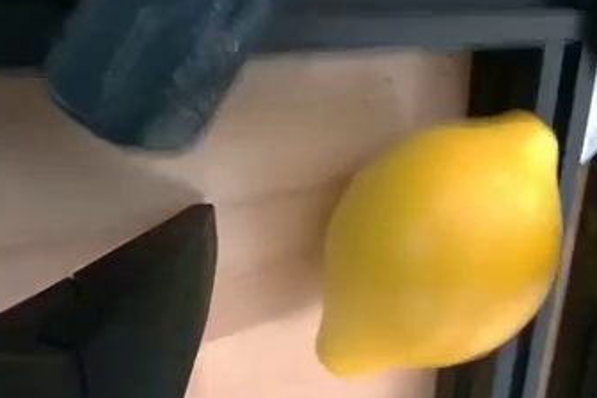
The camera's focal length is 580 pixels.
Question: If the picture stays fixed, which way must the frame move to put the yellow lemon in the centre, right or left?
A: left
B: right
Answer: B

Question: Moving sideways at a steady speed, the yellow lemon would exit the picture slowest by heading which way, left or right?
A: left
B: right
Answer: A

